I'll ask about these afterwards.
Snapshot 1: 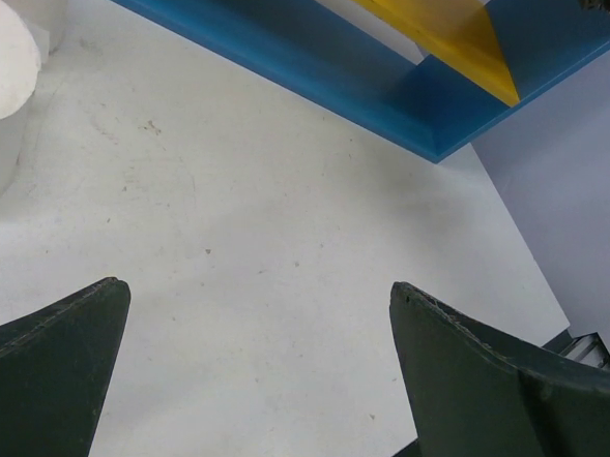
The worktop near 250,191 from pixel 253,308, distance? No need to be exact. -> approx 12 cm
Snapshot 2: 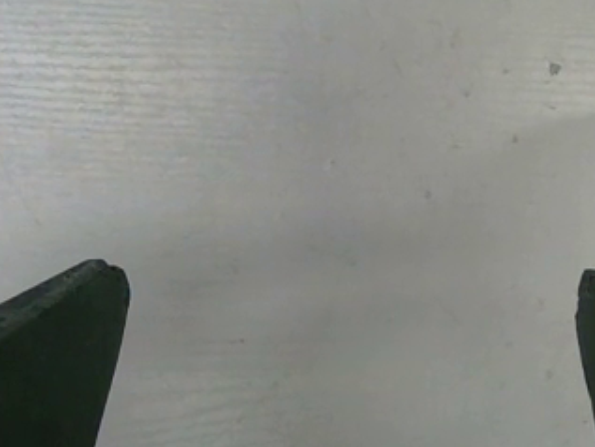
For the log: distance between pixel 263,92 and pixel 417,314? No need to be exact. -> approx 9 cm
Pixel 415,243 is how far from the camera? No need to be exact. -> Roughly 29 cm from the viewpoint.
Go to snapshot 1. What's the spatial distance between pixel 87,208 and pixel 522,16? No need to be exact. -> approx 61 cm
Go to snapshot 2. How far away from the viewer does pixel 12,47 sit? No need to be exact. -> 25 cm from the camera.
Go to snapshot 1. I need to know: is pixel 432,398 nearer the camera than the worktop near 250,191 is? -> yes
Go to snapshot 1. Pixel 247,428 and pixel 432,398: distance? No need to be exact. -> Looks like 26 cm.
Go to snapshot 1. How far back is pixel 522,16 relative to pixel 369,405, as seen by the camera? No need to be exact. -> Pixel 522,16 is farther by 21 cm.
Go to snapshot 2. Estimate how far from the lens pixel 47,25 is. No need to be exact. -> Maybe 25 cm.
